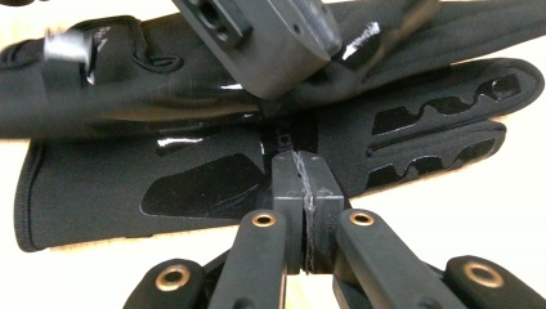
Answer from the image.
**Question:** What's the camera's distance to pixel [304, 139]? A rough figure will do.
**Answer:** 4 inches

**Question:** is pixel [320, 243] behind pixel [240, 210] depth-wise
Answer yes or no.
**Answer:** No

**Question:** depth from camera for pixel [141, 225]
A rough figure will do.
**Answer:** 4 inches

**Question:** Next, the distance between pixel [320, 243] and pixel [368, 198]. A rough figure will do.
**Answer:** 2 inches

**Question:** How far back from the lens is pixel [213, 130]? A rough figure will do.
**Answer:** 4 inches

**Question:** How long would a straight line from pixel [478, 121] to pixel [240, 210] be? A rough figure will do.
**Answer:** 4 inches

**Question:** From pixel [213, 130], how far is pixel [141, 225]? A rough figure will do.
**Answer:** 2 inches

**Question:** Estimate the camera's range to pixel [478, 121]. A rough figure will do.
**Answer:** 4 inches

